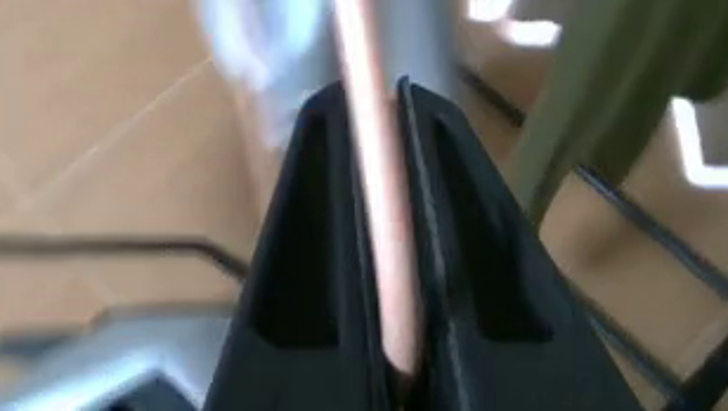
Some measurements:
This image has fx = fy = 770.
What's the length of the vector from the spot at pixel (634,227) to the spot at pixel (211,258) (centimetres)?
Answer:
60.6 centimetres
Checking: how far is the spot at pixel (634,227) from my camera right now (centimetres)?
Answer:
109.8 centimetres
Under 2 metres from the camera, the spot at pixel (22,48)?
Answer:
Yep
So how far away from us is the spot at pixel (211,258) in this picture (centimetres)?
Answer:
114.0 centimetres
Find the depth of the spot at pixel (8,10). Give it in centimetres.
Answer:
127.5 centimetres
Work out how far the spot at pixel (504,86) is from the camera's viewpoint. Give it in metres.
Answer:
1.180 metres
